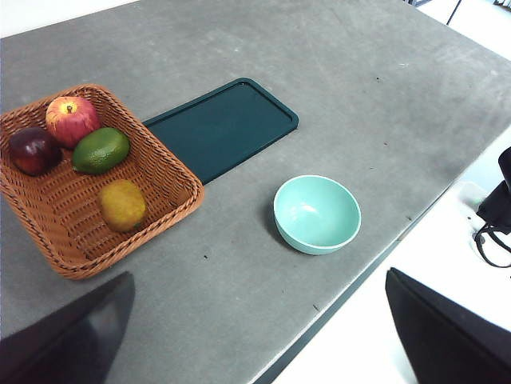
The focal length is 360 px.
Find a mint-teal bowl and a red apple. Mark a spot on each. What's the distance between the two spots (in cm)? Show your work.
Mint-teal bowl: pixel (318, 218), depth ≈ 54.7 cm
Red apple: pixel (72, 116), depth ≈ 50.6 cm
Gap across the image ≈ 37.7 cm
Depth gap = 54.7 - 50.6 = 4.1 cm
Total distance = √(gap across the image² + depth gap²) = √(37.7² + 4.1²) = 37.9 cm
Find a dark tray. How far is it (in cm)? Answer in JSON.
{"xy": [220, 128], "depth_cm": 63.5}
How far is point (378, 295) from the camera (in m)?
0.487
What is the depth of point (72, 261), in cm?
41.9
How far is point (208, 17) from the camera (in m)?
0.853
